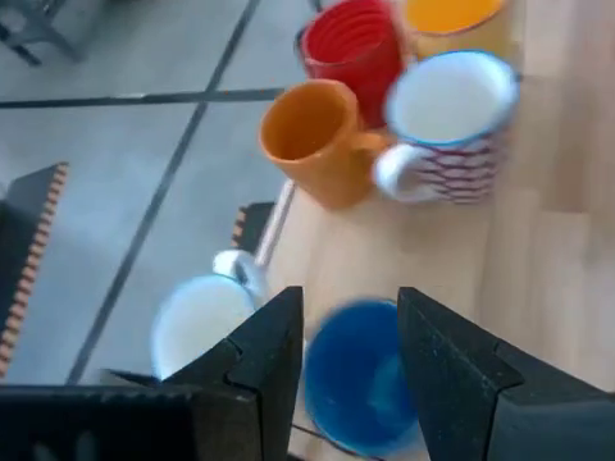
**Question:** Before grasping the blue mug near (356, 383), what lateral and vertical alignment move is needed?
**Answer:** Right: 0.01 m, then down: 0.13 m

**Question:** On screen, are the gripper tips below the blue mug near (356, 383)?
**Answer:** No

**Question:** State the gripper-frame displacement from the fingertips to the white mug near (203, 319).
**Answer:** Left: 0.09 m, then down: 0.10 m, then forward: 0.15 m

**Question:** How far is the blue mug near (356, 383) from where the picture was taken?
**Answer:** 0.27 m

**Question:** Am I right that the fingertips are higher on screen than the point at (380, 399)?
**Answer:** Yes

